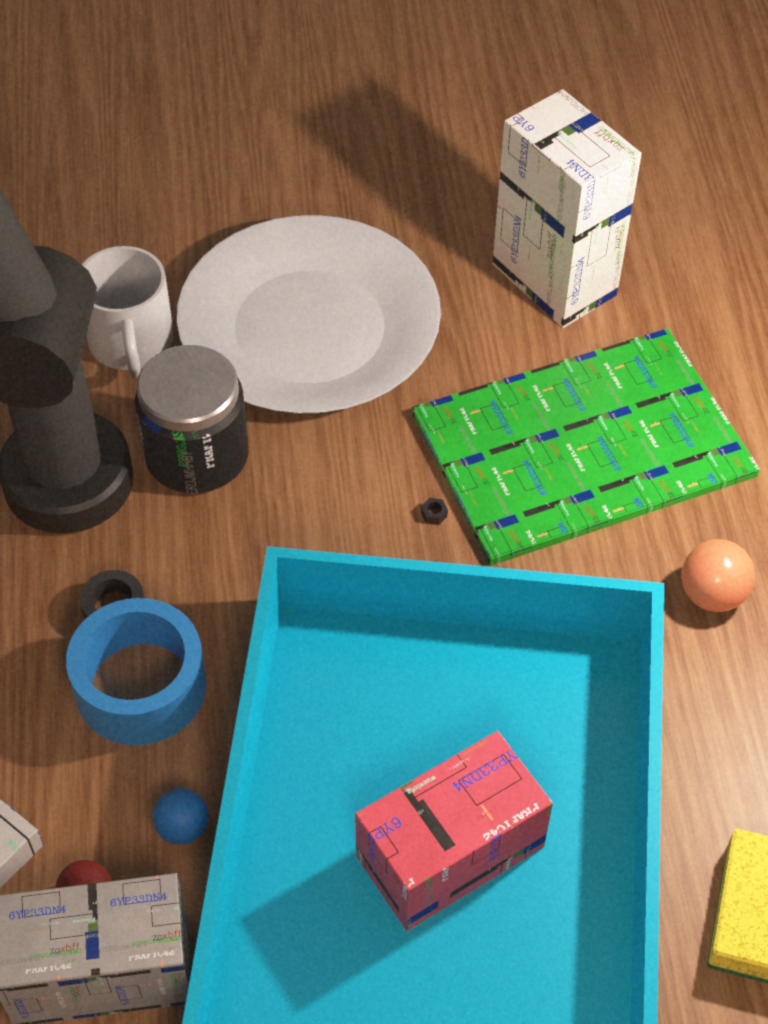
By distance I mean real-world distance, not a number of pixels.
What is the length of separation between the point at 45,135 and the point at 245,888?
31.97 inches

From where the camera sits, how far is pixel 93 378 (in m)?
1.479

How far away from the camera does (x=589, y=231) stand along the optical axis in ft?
4.688

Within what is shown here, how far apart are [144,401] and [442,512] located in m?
0.257

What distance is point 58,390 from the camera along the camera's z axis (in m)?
1.241

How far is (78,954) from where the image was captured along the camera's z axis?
1.101 meters

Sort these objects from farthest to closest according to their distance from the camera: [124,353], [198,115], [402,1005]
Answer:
1. [198,115]
2. [124,353]
3. [402,1005]

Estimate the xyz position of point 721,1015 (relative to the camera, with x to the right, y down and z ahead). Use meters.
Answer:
(0.230, 0.343, 1.158)

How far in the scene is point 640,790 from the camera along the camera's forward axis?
1222 millimetres

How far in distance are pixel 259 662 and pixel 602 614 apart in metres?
0.268

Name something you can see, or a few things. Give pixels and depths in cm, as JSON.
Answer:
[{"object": "book", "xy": [582, 445], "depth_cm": 142.5}]

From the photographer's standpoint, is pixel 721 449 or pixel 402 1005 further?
pixel 721 449

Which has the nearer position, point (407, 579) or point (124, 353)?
point (407, 579)

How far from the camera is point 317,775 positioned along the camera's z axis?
1.257m

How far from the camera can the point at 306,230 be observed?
61.27 inches

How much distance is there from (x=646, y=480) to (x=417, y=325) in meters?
0.250

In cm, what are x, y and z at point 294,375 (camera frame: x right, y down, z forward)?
(-7.8, -11.9, 147.7)

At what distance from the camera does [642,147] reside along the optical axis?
5.413 ft
